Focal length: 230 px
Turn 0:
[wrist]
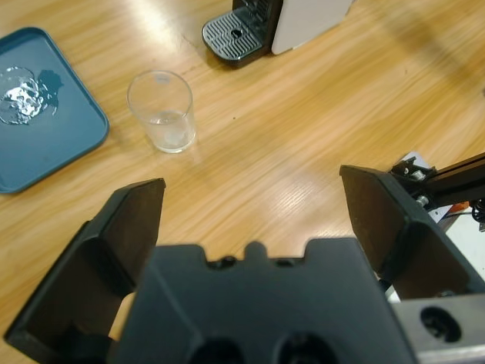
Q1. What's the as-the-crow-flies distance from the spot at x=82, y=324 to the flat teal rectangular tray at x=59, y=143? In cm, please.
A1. The estimated distance from the flat teal rectangular tray at x=59, y=143 to the spot at x=82, y=324 is 34.0 cm.

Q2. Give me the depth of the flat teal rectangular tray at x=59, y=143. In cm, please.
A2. Along the camera's viewing axis, the flat teal rectangular tray at x=59, y=143 is 32.2 cm out.

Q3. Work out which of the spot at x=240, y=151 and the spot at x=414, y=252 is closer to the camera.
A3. Of the spot at x=240, y=151 and the spot at x=414, y=252, the camera is closer to the spot at x=414, y=252.

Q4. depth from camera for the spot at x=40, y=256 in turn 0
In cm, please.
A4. The z-distance from the camera to the spot at x=40, y=256 in turn 0 is 28.0 cm.

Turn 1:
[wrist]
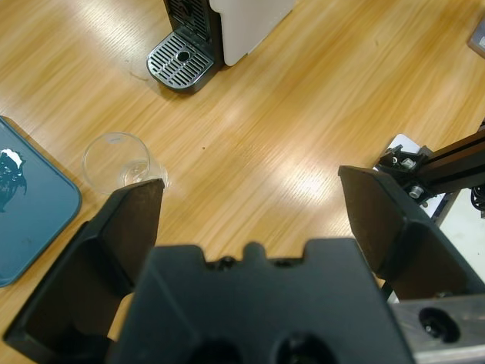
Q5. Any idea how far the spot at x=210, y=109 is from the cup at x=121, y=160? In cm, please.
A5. The spot at x=210, y=109 and the cup at x=121, y=160 are 15.1 cm apart.

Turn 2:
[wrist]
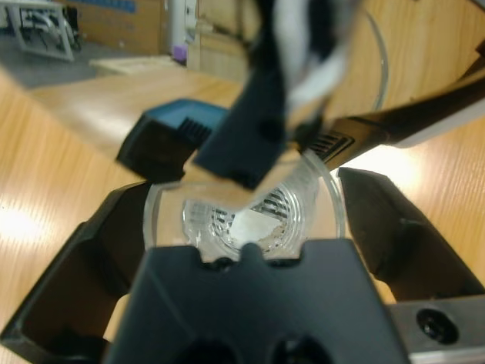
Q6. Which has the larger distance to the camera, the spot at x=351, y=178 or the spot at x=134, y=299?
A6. Between the spot at x=351, y=178 and the spot at x=134, y=299, the more distant from the lens is the spot at x=351, y=178.

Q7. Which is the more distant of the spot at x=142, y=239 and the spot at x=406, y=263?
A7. Between the spot at x=406, y=263 and the spot at x=142, y=239, the one that lies farther from the camera is the spot at x=142, y=239.

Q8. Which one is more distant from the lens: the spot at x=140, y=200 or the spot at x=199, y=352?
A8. Of the pair the spot at x=140, y=200 and the spot at x=199, y=352, the one farther out is the spot at x=140, y=200.

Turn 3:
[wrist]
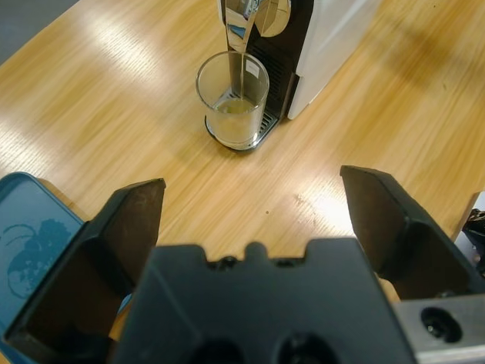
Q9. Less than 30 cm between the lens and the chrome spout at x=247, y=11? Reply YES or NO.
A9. YES

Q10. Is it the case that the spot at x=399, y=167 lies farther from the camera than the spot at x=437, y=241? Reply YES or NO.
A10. YES

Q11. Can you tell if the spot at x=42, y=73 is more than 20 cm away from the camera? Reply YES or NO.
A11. YES

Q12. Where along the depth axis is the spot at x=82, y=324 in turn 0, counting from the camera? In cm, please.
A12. The spot at x=82, y=324 in turn 0 appears at a camera distance of 6.6 cm.

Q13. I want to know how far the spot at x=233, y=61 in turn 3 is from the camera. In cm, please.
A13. The spot at x=233, y=61 in turn 3 appears at a camera distance of 24.7 cm.

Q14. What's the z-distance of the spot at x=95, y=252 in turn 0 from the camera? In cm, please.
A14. The spot at x=95, y=252 in turn 0 sits 7.4 cm from the camera.

